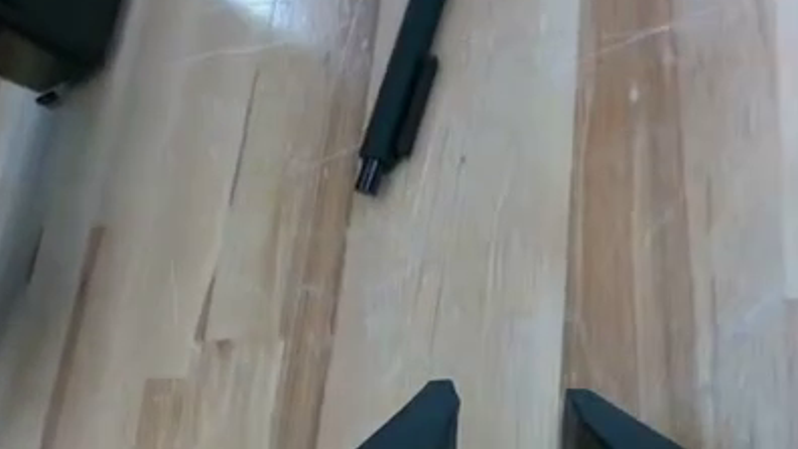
1. What's the planar correction from the current tool axis to the little at pixel [410, 75]? Roughly is fine. Reply in plain English.
Shift 22 mm to the left and 54 mm up.
2. Determine the axial distance between the fingertips and the little at pixel [410, 75]. Roughly is fine. Reply in plain English.
Roughly 98 mm.
